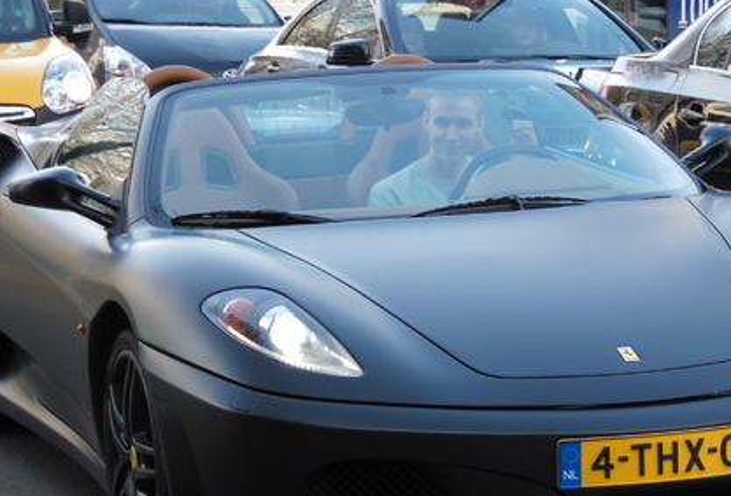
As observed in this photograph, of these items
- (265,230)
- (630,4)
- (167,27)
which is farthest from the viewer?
(630,4)

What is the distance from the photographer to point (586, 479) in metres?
3.78

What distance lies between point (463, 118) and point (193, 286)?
127 cm

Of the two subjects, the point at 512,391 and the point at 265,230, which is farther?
the point at 265,230

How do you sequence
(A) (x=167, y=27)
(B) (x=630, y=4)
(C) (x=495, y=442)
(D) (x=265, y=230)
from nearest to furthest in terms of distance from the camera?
(C) (x=495, y=442) < (D) (x=265, y=230) < (A) (x=167, y=27) < (B) (x=630, y=4)

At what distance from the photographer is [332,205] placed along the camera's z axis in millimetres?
4889

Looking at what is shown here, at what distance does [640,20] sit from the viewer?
66.4 feet

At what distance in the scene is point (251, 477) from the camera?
3.86 metres

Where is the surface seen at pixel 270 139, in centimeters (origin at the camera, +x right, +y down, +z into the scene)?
(-25, -29, 511)

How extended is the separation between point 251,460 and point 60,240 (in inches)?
56.0

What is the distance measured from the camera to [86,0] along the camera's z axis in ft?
49.4

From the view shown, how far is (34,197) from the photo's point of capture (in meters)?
4.86

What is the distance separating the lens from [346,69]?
5.47 m

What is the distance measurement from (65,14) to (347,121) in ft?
24.6

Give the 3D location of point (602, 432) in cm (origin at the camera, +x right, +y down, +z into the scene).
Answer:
(47, 37, 377)

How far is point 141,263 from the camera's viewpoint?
4451 millimetres

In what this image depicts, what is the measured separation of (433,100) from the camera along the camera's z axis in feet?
17.2

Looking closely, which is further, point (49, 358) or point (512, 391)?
point (49, 358)

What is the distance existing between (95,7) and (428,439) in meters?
11.6

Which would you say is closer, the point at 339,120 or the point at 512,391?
the point at 512,391

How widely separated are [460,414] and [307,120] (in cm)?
159

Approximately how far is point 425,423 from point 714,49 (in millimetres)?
4383

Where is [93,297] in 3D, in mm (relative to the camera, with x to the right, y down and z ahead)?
(-662, 120, 4641)
